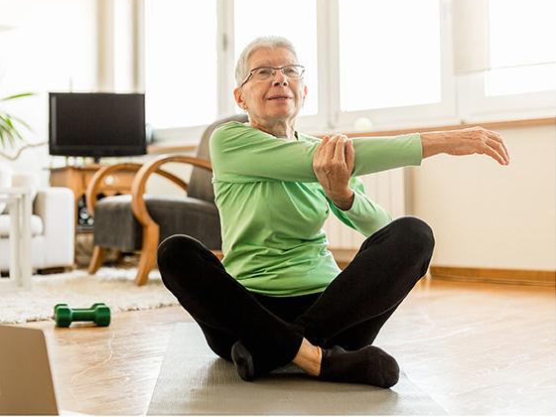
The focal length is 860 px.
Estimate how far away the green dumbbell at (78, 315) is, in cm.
279.5
